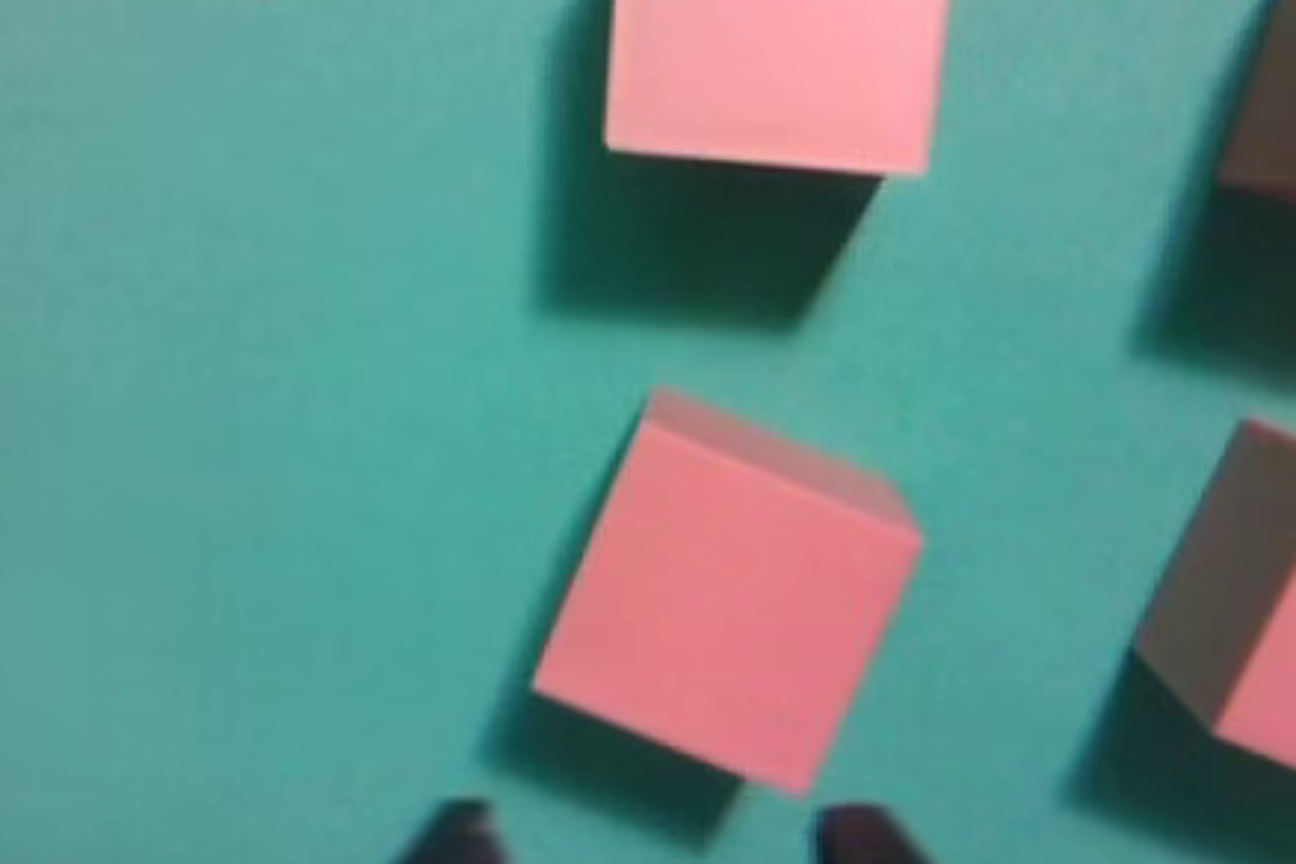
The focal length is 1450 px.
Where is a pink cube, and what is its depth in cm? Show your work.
Location: (747, 569)
Endpoints: (594, 537), (872, 653)
Apparent size = √((872 − 594)² + (653 − 537)²) = 301 px
Physical size ≈ 3.0 cm
Depth = focal length × physical size / apparent size = 1450 × 3.0 / 301 = 14.5 cm
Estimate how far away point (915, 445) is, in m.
0.169
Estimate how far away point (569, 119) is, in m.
0.162
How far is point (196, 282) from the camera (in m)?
0.167
